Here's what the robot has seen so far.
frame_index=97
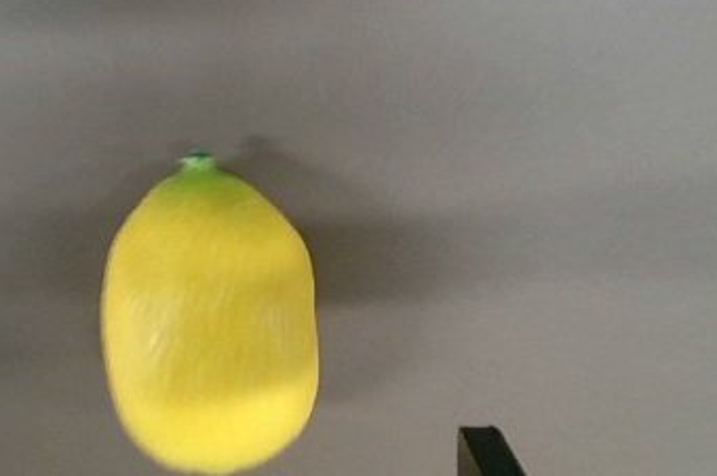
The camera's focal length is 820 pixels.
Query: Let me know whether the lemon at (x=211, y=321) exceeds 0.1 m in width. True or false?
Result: false
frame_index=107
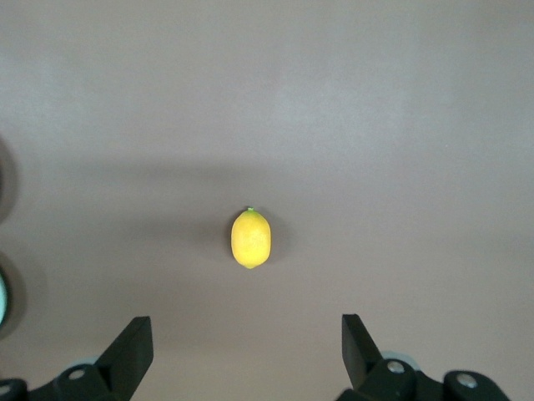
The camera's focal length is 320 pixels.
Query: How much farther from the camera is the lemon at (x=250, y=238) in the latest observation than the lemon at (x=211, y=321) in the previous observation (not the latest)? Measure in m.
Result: 0.257 m
